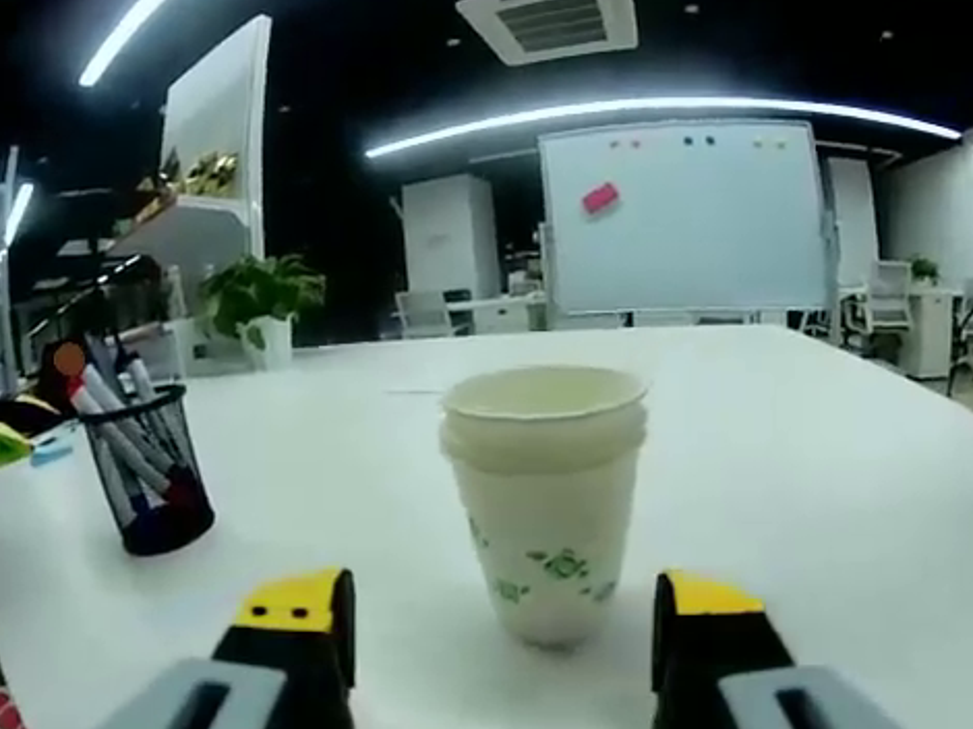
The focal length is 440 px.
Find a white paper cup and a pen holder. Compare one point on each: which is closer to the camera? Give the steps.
White paper cup: pixel (541, 440), depth ≈ 11.9 cm
Pen holder: pixel (141, 444), depth ≈ 19.6 cm
Depths: 11.9 < 19.6
Closer: white paper cup
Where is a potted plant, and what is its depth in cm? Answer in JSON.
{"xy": [257, 295], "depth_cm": 95.6}
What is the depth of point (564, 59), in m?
2.92
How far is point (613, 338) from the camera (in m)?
0.94
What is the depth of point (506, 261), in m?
6.51
